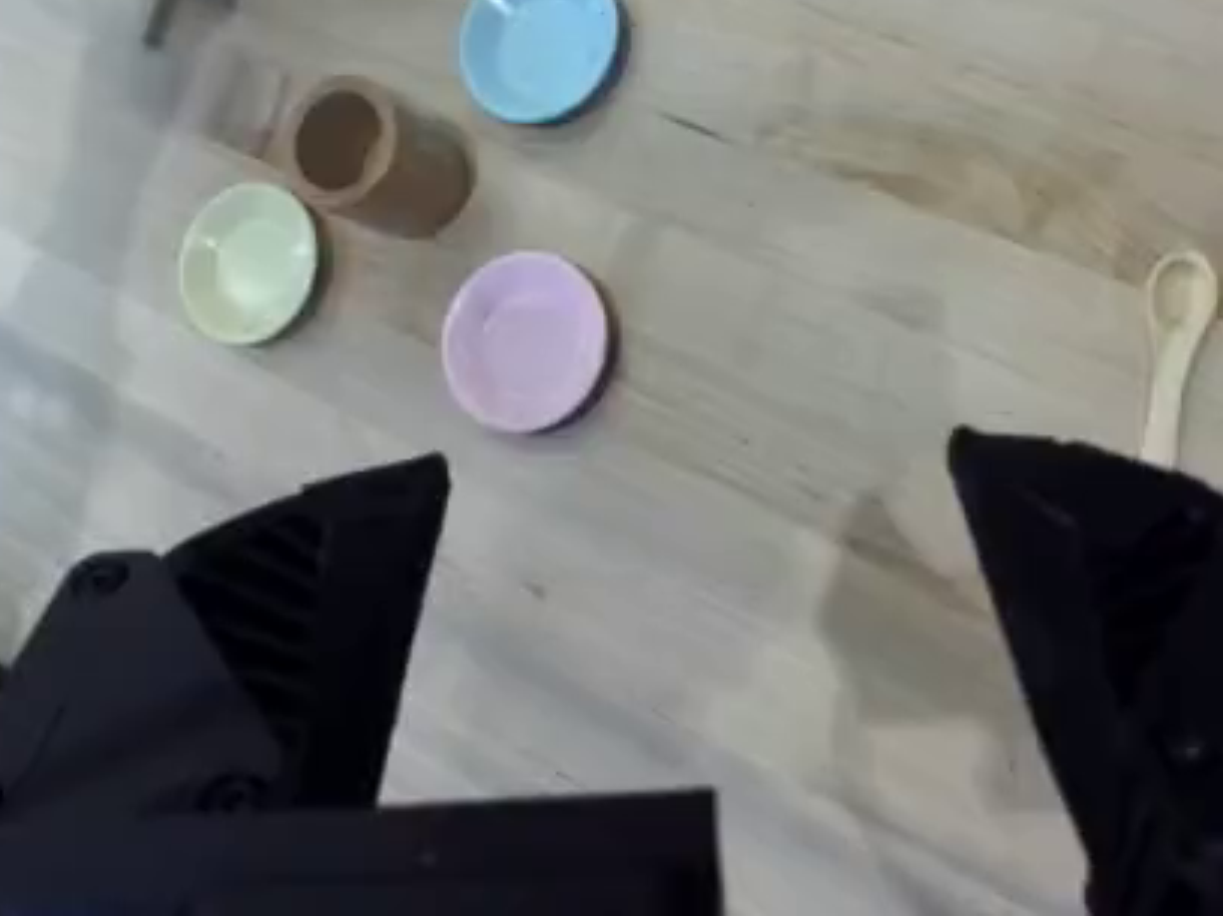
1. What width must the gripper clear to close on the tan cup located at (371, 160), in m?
About 0.054 m.
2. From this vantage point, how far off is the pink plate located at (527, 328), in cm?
Looks like 48.1 cm.
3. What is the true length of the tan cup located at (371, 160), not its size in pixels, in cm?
It's about 8.2 cm long.
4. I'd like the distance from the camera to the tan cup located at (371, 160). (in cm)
Its depth is about 48.9 cm.
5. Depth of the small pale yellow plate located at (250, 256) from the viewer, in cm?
About 53.6 cm.
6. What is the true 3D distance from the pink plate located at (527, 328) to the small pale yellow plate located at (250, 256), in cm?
~15.8 cm
